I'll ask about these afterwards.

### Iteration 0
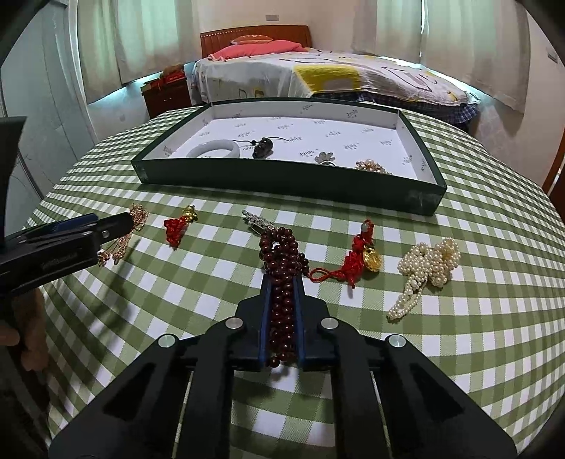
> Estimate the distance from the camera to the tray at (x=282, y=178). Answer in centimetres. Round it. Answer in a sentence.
The distance between the lens and the tray at (x=282, y=178) is 18 cm.
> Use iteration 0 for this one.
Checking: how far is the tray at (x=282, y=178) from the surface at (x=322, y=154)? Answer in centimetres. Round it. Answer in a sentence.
The 3D distance between the tray at (x=282, y=178) and the surface at (x=322, y=154) comes to 6 cm.
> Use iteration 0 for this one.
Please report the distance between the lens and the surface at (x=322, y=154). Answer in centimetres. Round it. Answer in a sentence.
The depth at the surface at (x=322, y=154) is 21 cm.

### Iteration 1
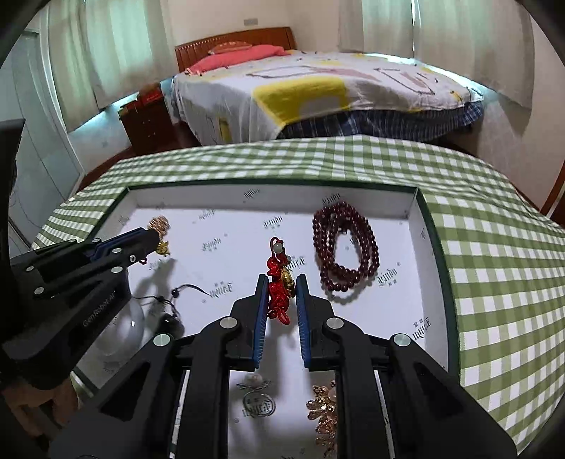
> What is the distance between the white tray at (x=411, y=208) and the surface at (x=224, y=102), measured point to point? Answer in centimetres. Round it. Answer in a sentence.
The straight-line distance between the white tray at (x=411, y=208) and the surface at (x=224, y=102) is 49 cm.
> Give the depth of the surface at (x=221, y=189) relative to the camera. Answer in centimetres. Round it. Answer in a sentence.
The depth at the surface at (x=221, y=189) is 20 cm.
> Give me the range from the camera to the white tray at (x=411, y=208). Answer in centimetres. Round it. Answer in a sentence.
The estimated depth of the white tray at (x=411, y=208) from the camera is 17 cm.
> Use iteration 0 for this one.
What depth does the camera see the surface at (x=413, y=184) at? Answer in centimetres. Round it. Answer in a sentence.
Relative to the camera, the surface at (x=413, y=184) sits at a depth of 15 cm.
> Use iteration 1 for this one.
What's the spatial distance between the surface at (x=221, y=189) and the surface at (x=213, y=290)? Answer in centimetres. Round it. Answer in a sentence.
Going straight from the surface at (x=221, y=189) to the surface at (x=213, y=290) covers 10 cm.
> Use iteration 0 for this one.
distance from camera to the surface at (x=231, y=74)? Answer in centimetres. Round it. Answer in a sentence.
Along the camera's viewing axis, the surface at (x=231, y=74) is 84 cm out.
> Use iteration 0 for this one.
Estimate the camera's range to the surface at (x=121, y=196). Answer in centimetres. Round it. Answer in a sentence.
Relative to the camera, the surface at (x=121, y=196) sits at a depth of 22 cm.
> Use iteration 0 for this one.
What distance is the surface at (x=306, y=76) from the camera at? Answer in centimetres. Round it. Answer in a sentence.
The distance between the lens and the surface at (x=306, y=76) is 47 cm.
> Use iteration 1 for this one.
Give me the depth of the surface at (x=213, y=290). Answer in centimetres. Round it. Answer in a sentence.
Judging by eye, the surface at (x=213, y=290) is 16 cm from the camera.
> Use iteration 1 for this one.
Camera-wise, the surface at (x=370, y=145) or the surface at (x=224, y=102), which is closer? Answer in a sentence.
From the camera's viewpoint, the closer of the surface at (x=370, y=145) and the surface at (x=224, y=102) is the surface at (x=370, y=145).
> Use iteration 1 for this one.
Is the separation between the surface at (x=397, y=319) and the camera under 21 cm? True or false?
true
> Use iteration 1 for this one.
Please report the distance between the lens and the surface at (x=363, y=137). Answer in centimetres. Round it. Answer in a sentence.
The surface at (x=363, y=137) appears at a camera distance of 32 cm.
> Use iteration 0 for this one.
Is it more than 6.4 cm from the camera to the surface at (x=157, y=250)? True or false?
true
